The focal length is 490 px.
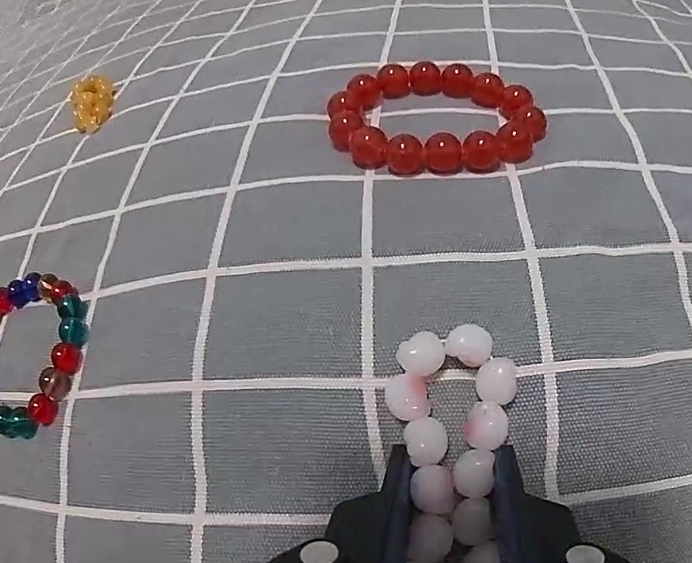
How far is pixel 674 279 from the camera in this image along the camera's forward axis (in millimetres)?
126

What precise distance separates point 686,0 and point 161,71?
0.351 m

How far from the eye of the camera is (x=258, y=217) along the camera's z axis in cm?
16.4

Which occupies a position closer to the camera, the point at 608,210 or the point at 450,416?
the point at 450,416

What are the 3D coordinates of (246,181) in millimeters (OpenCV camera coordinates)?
(-37, -36, 175)

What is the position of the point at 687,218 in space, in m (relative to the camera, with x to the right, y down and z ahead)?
(0.113, -0.025, 0.136)

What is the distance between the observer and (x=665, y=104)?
0.554 ft

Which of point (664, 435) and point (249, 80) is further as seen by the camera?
point (249, 80)

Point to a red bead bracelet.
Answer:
(437,119)

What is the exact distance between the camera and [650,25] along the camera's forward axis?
0.217 metres

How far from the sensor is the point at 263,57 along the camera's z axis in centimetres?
22.9

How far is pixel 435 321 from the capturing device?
0.132 m

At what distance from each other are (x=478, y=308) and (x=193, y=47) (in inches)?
9.12

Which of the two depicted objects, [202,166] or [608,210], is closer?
[608,210]

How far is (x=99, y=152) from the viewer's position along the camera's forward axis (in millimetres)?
208

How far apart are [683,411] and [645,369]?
1.6cm

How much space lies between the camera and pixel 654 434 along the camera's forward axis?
0.104 metres

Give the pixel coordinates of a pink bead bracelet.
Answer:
(421, 354)

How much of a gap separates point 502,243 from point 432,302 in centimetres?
3.0
